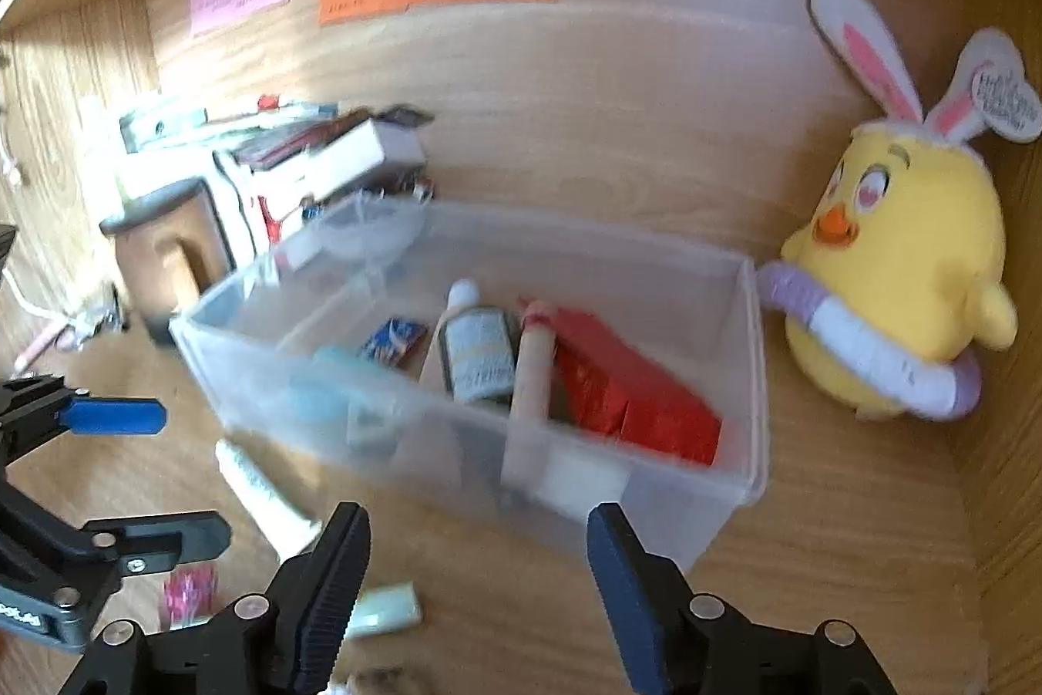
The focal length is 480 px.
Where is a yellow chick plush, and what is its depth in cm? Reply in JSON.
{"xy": [858, 276], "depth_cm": 17.5}
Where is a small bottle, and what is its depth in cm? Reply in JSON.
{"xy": [477, 335], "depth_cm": 22.1}
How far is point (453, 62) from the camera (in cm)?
30.7
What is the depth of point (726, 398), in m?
0.196
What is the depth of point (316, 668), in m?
0.067
